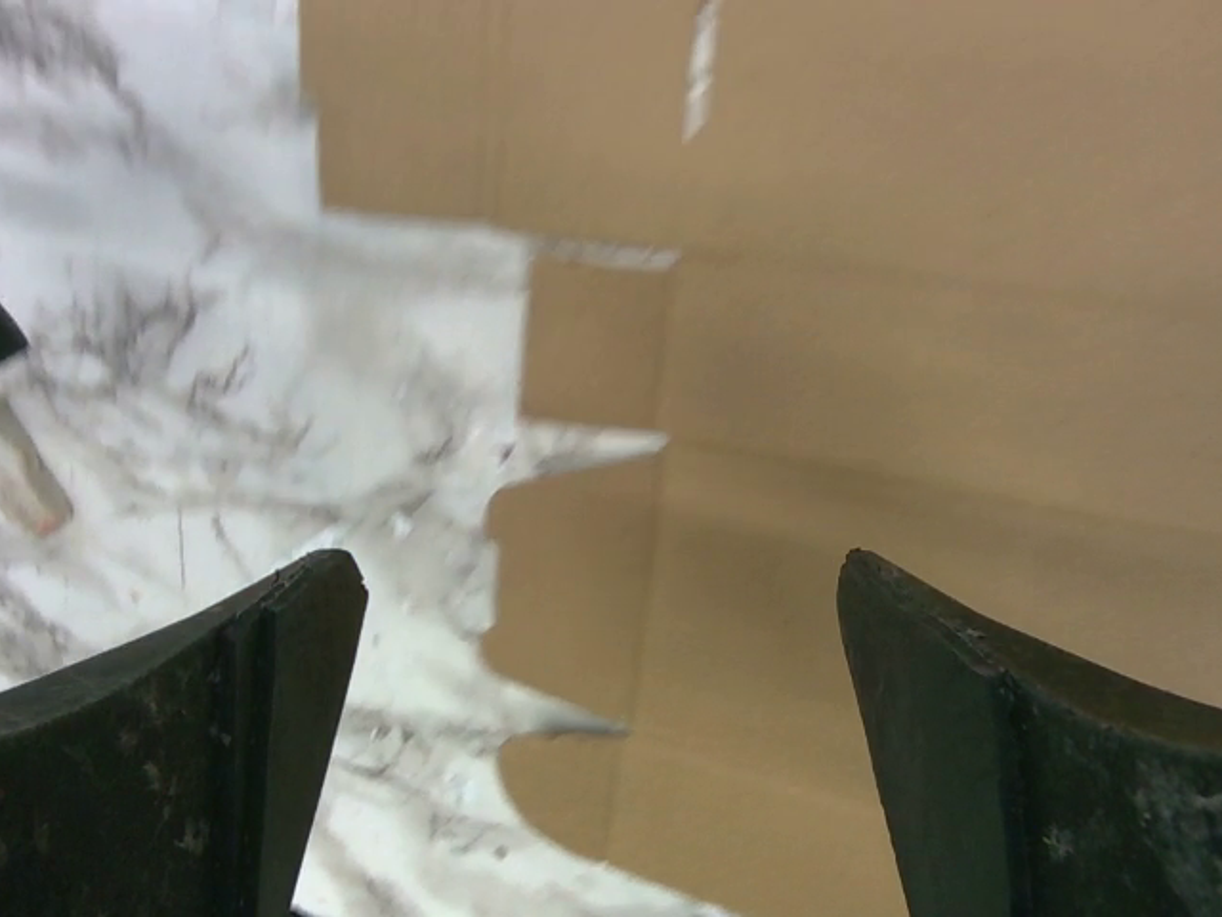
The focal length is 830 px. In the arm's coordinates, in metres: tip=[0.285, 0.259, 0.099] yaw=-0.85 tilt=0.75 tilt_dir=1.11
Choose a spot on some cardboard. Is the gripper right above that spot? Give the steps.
Cardboard: pixel (1022, 348)
Where the gripper would land: (712, 477)
Error right in the image ≈ 0.075 m
Error up in the image ≈ 0.035 m
Image right, in the arm's axes = (cos(yaw), sin(yaw)) = (cos(-0.85), sin(-0.85)) = (0.660, -0.751)
Image up, in the arm's axes = (-sin(yaw), cos(yaw)) = (0.751, 0.660)
Move = error right × image right + error up × image up = 0.075 × (0.660, -0.751) + 0.035 × (0.751, 0.660) = (0.076, -0.033) m
Target = tip + move = (0.285, 0.259) + (0.076, -0.033) = (0.361, 0.226) m
Distance to move = √(0.076² + (-0.033)²) = 0.083 m
Lined up (within 0.02 m)? 0.083 ≥ 0.02, so no
